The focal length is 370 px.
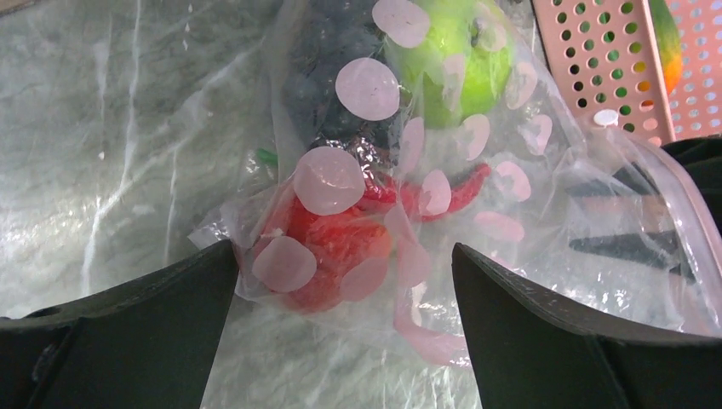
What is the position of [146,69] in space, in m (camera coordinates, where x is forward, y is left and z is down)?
(0.174, 0.102, -0.066)

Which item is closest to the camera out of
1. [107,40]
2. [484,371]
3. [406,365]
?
[484,371]

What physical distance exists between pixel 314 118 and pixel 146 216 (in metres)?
0.097

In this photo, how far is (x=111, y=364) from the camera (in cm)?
7.4

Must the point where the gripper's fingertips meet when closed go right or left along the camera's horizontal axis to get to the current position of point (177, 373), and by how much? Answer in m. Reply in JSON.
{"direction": "left", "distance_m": 0.044}

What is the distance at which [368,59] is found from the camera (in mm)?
144

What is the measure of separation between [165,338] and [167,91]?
13.1cm

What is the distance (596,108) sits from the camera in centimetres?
31.2

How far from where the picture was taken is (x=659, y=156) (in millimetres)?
217

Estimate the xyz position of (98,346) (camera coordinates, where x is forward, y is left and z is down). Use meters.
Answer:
(0.070, 0.050, 0.027)

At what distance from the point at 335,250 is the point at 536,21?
1.028 feet

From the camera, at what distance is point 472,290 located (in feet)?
0.402

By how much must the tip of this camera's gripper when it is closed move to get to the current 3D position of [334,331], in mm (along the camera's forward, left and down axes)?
(69, 9, 57)

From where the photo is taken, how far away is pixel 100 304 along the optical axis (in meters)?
0.081

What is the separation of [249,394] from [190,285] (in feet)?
0.378

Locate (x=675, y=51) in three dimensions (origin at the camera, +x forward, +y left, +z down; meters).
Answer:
(0.351, -0.304, -0.150)

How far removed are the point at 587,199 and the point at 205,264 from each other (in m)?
0.229

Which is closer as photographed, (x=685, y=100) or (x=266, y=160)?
(x=266, y=160)

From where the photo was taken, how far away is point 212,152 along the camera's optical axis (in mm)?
188

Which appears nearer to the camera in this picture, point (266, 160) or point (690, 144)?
point (266, 160)

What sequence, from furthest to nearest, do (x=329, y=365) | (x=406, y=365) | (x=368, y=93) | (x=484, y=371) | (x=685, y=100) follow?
(x=685, y=100), (x=406, y=365), (x=329, y=365), (x=368, y=93), (x=484, y=371)

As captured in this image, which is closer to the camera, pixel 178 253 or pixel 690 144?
pixel 178 253

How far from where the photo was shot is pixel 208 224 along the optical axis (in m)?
0.182

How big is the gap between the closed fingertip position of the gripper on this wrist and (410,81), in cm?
7.5

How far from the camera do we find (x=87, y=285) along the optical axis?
6.27 inches

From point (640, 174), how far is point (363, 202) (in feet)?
0.616

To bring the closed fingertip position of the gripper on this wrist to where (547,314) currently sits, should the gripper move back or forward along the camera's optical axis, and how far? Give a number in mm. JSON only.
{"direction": "back", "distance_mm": 71}
